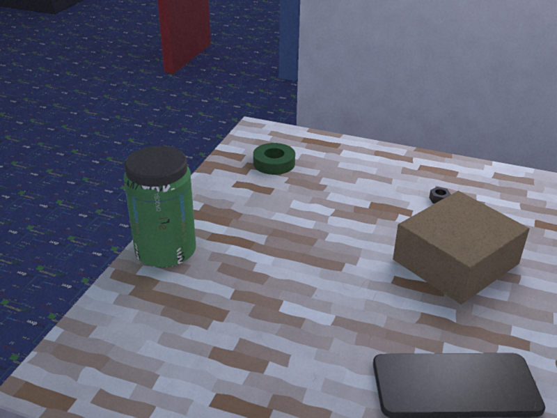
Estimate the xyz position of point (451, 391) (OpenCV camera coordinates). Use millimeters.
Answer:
(171, 181, 635)

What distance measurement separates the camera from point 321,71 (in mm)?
1412

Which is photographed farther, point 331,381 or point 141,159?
point 141,159

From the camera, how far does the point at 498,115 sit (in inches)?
52.30

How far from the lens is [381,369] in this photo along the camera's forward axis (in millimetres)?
658

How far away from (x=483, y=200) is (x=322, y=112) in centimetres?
60.9

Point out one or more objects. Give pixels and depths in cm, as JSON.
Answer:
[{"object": "phone", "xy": [456, 386], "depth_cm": 64.1}, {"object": "box", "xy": [459, 245], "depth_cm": 74.8}, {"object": "jar", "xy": [160, 205], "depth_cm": 73.7}]

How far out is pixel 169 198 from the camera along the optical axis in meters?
0.736

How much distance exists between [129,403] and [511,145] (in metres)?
1.018

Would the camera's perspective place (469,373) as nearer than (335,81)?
Yes

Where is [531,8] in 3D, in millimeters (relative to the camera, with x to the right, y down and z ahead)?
(472, -374, 1195)

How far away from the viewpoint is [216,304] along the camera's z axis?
2.446 ft

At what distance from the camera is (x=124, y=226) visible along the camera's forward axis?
2056 mm

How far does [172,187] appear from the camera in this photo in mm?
733

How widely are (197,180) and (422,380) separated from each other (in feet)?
1.529

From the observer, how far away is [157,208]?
73.9 centimetres

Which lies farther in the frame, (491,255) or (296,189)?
(296,189)

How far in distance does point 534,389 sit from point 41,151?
217.8 cm
